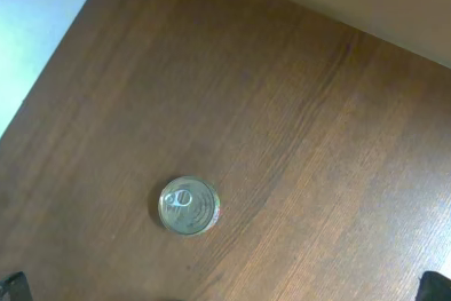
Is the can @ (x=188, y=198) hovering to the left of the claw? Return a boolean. true
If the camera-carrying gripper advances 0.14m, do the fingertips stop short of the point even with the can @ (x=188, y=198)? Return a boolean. true
